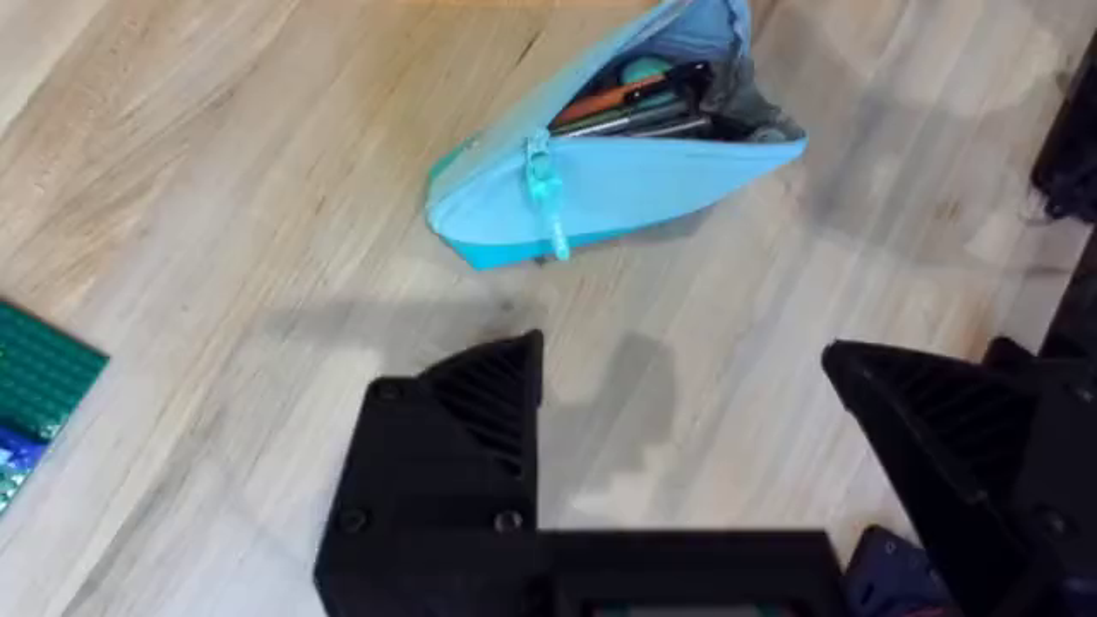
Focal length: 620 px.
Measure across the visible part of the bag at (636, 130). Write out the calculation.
Physical size ≈ 23.2 cm
Opposite edges: (442, 236), (752, 67)
Size in the image = √((752 - 442)² + (236 - 67)²) = 353 px
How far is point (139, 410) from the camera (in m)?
0.366
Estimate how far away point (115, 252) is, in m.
0.373
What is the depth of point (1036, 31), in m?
0.523
